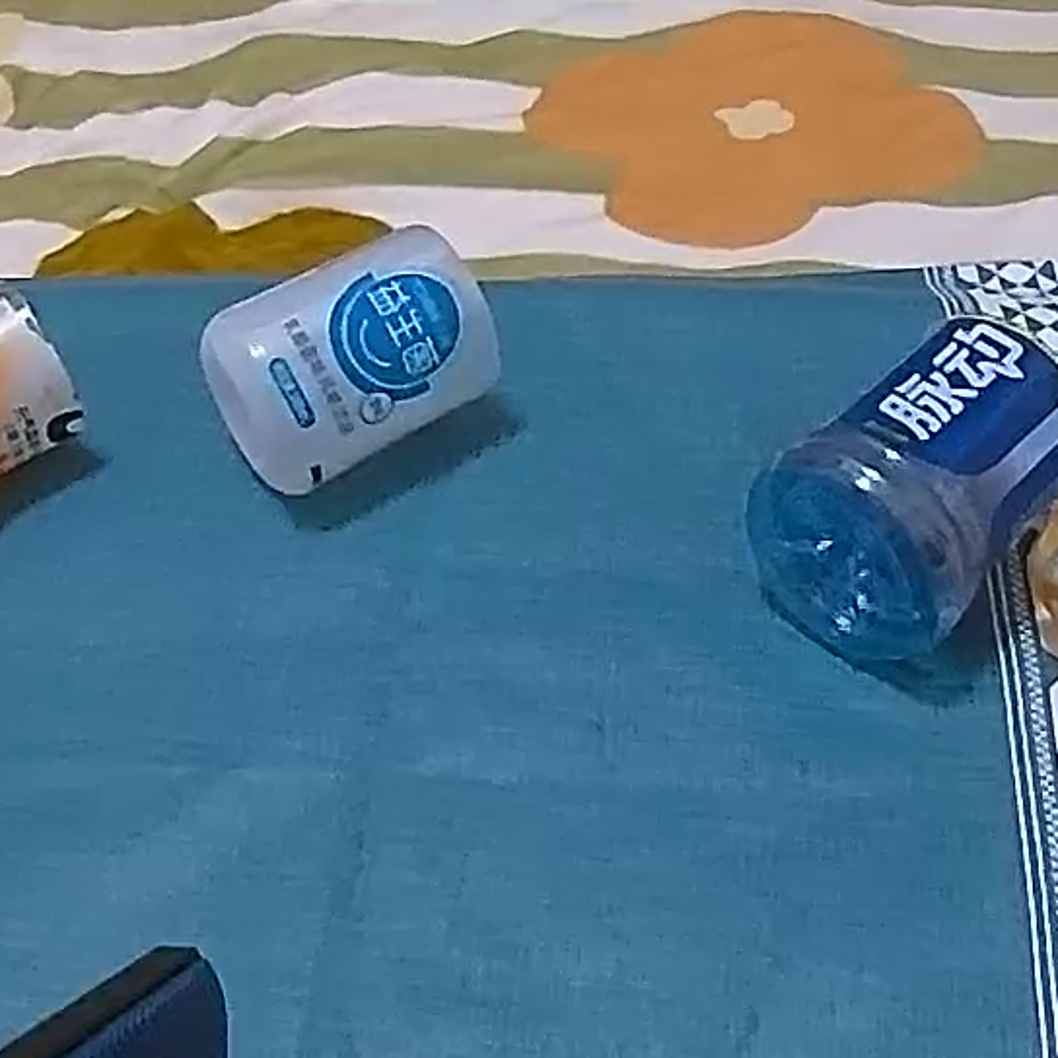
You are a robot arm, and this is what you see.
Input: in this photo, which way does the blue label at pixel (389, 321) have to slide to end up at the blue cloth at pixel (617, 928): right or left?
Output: Right
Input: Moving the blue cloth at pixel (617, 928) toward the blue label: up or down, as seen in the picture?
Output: Up
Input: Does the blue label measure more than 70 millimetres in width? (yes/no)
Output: No
